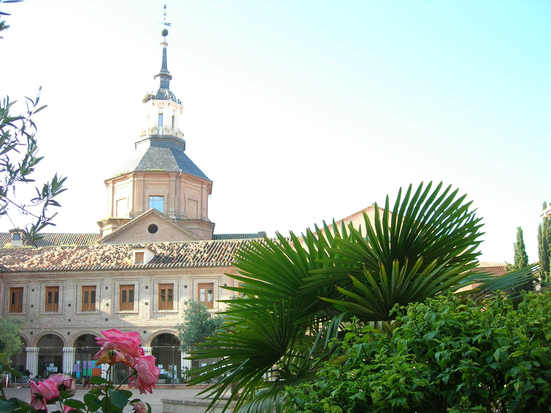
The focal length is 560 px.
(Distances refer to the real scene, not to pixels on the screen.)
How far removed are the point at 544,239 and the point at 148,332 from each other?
21931 mm

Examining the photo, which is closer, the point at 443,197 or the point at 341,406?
the point at 341,406

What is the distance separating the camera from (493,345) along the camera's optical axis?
9.72 ft

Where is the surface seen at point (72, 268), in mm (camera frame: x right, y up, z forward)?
(-11319, -3449, 31547)

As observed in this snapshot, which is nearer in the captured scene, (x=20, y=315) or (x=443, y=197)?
(x=443, y=197)

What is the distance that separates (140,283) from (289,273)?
2750 centimetres

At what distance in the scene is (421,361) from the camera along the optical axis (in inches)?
130

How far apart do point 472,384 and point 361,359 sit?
78 centimetres

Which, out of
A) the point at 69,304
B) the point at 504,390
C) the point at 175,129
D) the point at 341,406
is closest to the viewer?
the point at 504,390

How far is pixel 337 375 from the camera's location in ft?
11.3

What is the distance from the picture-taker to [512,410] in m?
2.73

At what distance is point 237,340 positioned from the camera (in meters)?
4.61

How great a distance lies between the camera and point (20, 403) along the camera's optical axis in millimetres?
2803

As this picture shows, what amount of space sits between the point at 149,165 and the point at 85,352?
17.6 metres

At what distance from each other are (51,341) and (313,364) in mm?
32330

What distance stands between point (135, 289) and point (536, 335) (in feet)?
98.5

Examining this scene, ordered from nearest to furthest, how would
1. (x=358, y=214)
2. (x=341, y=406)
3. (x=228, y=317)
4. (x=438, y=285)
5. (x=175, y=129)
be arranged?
1. (x=341, y=406)
2. (x=438, y=285)
3. (x=228, y=317)
4. (x=358, y=214)
5. (x=175, y=129)

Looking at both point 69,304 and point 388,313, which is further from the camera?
point 69,304

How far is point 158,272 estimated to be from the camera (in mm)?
31125

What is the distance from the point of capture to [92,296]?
31547 millimetres

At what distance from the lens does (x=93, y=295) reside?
31547 millimetres

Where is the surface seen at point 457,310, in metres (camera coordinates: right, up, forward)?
(1.15, -0.65, 3.55)

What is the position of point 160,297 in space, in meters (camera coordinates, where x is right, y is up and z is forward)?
(-6.31, -5.03, 31.08)
